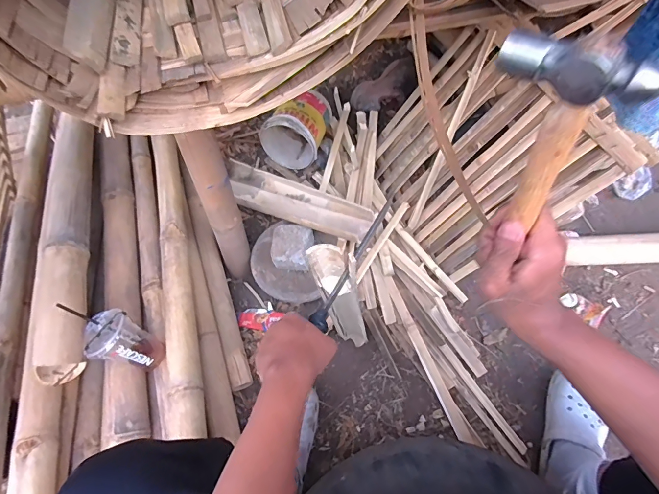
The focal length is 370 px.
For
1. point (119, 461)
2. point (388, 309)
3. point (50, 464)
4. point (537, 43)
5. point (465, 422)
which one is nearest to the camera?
point (537, 43)

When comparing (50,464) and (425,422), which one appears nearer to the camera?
(50,464)

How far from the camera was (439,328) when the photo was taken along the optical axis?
91.0 cm

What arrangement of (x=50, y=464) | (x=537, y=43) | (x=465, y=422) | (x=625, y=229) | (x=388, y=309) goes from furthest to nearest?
(x=625, y=229) > (x=388, y=309) > (x=465, y=422) > (x=50, y=464) > (x=537, y=43)

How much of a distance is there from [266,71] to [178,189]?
0.659m

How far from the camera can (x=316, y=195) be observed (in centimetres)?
104.9

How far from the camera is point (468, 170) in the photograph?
90.8 centimetres

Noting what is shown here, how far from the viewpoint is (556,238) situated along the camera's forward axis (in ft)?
1.006

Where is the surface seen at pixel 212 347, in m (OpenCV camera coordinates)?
(-0.259, 0.222, 0.831)

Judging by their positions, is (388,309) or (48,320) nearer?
(48,320)

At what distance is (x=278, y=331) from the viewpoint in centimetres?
48.7

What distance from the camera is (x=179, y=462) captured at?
36.4 cm

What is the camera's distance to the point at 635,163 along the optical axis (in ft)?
2.219

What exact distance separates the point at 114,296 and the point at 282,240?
0.391 meters

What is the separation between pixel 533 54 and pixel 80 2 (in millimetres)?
520

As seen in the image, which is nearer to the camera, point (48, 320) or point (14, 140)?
point (48, 320)

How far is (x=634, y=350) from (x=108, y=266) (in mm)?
1244

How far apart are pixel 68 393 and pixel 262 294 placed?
446 millimetres

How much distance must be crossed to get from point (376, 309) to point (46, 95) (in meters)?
0.770

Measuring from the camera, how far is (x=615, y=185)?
1120 millimetres

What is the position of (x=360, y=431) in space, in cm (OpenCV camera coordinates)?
(6.7, 40.2, 81.7)

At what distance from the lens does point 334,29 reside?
14.87 inches

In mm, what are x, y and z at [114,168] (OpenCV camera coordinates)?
(-561, -205, 979)
